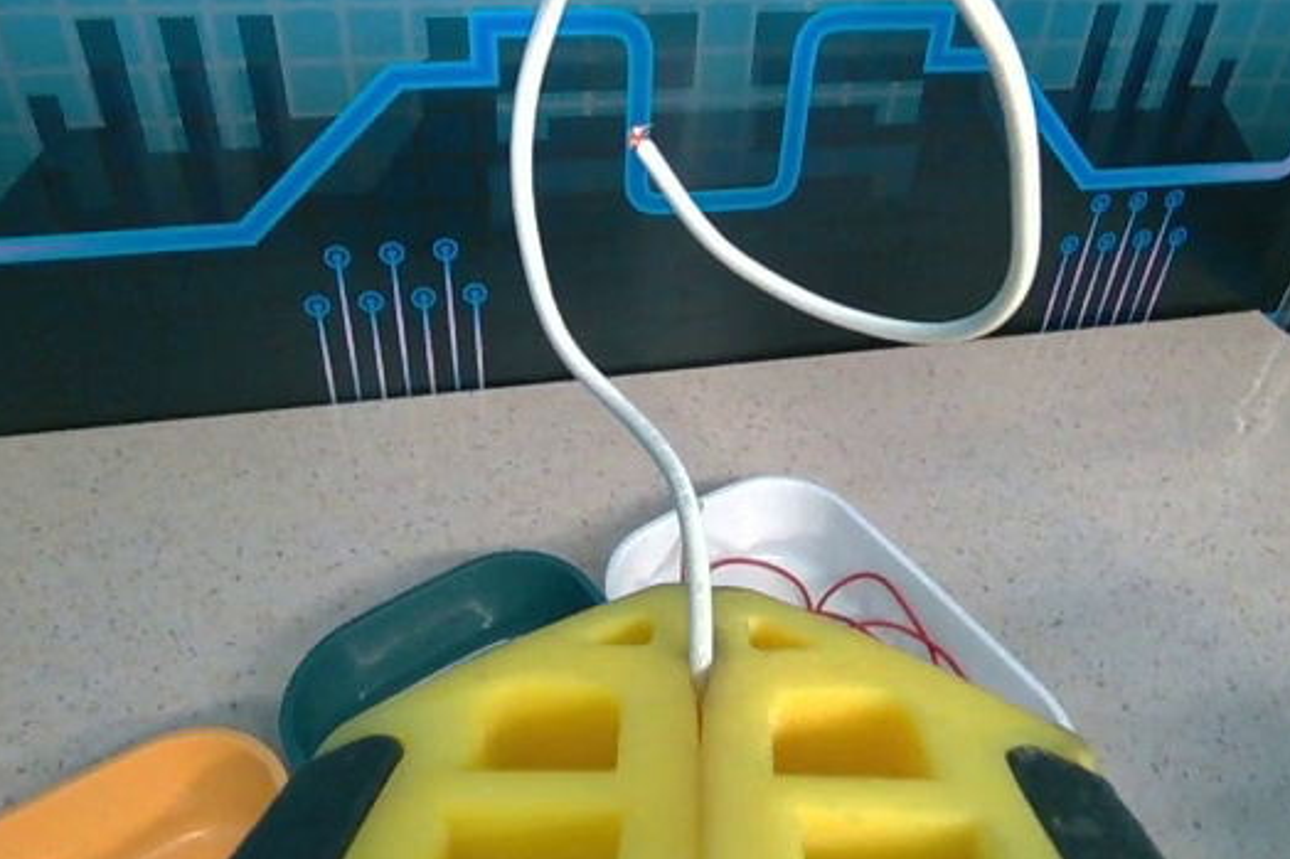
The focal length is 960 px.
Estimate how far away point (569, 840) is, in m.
0.059
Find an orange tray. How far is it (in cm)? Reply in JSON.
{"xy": [161, 813], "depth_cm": 44.2}
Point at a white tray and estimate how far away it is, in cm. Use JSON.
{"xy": [784, 523], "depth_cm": 60.5}
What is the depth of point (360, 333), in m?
0.698
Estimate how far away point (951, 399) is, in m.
0.774
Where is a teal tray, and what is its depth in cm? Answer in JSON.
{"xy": [488, 599], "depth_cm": 53.2}
